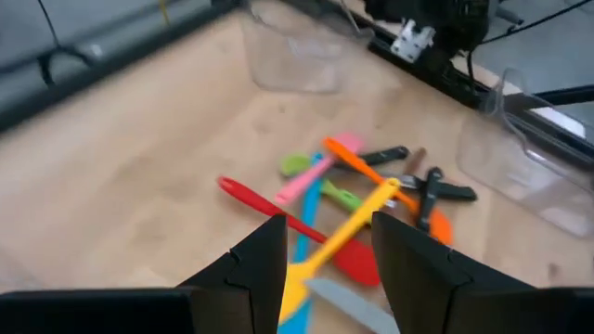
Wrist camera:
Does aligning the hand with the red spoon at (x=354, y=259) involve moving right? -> Yes
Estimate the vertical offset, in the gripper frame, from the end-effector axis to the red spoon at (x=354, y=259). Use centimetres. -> Down by 14cm
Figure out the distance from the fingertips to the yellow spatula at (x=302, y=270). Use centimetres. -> 20cm
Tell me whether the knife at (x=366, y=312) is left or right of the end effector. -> Right
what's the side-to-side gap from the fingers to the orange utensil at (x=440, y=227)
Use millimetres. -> Right by 170mm
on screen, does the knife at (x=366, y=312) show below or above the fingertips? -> Below
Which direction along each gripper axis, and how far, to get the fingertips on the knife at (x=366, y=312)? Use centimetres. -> Right by 6cm, down by 18cm, forward by 14cm
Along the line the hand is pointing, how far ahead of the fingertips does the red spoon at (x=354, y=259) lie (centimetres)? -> 17cm
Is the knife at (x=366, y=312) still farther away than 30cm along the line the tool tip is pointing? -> No
